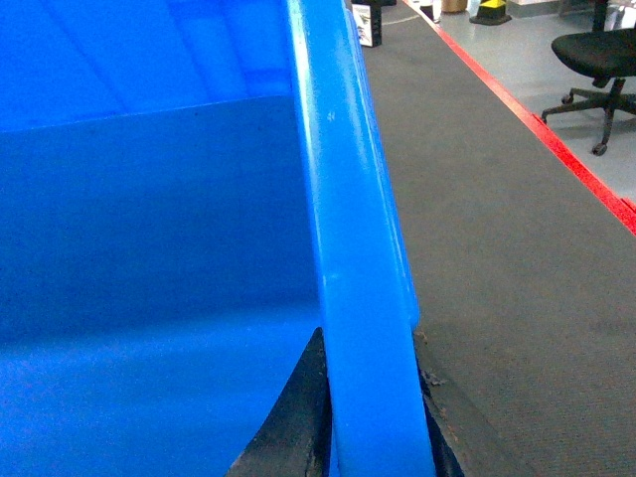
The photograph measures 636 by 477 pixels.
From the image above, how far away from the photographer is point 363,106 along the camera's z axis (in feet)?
0.284

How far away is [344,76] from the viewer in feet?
0.296

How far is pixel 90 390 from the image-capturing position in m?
0.233

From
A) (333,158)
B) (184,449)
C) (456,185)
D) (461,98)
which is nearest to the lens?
(333,158)

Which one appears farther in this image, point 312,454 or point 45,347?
point 45,347

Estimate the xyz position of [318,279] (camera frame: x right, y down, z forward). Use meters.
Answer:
(-0.001, 0.006, 0.074)

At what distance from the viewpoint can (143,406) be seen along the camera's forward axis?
22.7 centimetres

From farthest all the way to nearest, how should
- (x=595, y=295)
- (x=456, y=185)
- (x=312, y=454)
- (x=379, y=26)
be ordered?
(x=379, y=26) > (x=456, y=185) > (x=595, y=295) > (x=312, y=454)

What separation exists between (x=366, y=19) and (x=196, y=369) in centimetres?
107.1

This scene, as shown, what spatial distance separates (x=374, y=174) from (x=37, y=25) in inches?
9.91

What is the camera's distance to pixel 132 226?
26.4cm

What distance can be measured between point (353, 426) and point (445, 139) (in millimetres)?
715

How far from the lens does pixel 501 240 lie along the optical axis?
49.8cm

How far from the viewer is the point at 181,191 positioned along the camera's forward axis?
0.877ft

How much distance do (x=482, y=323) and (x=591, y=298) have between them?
0.123 metres

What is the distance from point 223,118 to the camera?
28.2cm

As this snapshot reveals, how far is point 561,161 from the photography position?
619 mm

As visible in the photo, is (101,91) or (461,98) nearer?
(101,91)

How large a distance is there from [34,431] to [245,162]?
204mm

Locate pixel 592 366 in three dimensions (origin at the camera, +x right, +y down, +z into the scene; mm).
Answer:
(245, 109, 362)

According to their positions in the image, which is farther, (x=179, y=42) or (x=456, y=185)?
(x=456, y=185)

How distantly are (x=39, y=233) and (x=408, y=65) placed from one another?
3.040ft

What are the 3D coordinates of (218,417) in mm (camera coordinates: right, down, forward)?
(-61, 97, 224)
